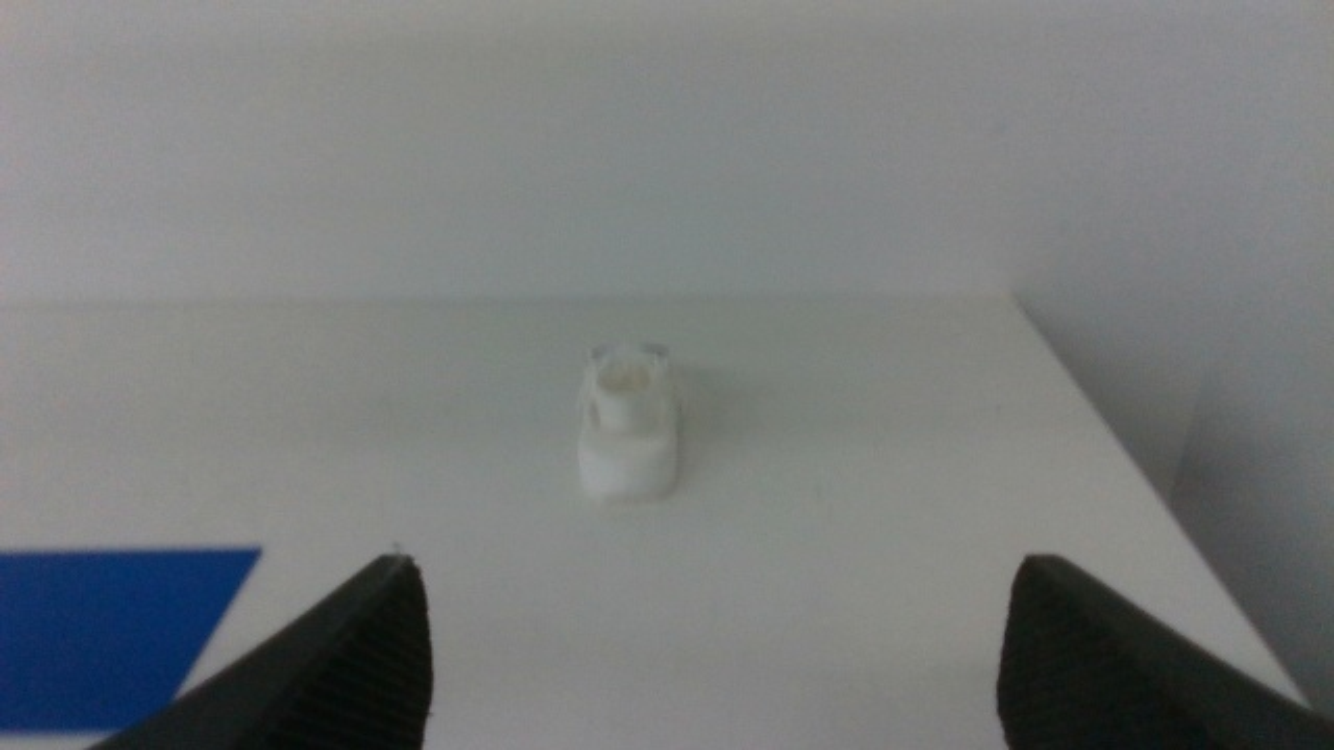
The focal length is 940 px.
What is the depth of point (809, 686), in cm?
33.5
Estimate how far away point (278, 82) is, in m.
0.576
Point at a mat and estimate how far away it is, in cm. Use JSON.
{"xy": [105, 628], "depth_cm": 36.8}
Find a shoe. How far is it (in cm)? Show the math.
Position in the image: (628, 430)
Opposite edges: (580, 423), (680, 423)
Apparent size = 680 - 580 = 100 px
Actual size: about 4.7 cm
Distance from the camera = focal length * actual size / apparent size = 940 * 4.7 / 100 = 44.2 cm
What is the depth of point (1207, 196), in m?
0.616
